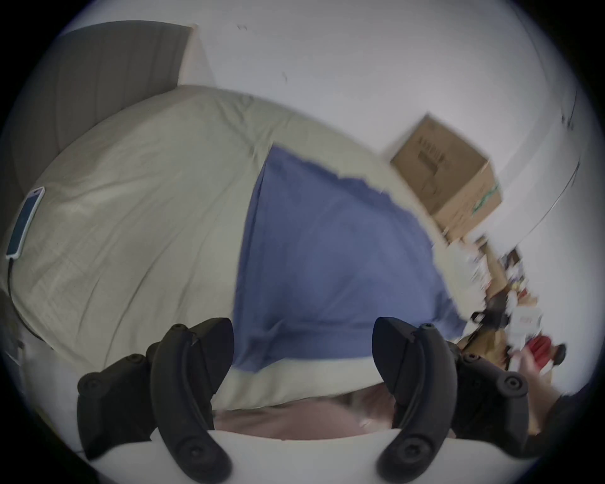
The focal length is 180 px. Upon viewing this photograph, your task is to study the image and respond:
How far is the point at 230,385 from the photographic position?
135 mm

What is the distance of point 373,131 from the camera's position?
995 mm

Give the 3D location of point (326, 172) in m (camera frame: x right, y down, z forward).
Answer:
(0.065, -0.195, 0.466)

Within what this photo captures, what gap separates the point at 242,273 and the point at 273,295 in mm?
48

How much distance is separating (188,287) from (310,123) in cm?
89.2

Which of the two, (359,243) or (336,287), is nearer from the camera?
(336,287)

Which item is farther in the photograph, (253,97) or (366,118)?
(366,118)

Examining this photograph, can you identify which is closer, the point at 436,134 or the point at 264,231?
the point at 264,231

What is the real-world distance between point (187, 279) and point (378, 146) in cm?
135.1

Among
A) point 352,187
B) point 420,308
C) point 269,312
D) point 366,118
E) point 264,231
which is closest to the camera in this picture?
point 269,312

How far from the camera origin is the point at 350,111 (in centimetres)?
88.9

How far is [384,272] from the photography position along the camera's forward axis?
35.0 centimetres

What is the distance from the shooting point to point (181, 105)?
0.397 m

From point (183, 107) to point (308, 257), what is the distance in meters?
0.633

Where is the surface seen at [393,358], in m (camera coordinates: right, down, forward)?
(0.045, 0.057, 0.070)

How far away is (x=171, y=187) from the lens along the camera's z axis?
0.227m

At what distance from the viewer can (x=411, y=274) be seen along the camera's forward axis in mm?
402

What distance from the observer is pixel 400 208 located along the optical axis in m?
0.620

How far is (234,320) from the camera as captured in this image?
0.179 metres

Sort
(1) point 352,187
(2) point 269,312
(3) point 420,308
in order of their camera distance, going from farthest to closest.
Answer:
(1) point 352,187 > (3) point 420,308 > (2) point 269,312

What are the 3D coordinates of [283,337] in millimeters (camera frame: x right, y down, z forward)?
(-23, 113, 192)

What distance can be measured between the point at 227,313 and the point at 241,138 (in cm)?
41.4

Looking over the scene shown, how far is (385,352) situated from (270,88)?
1156mm
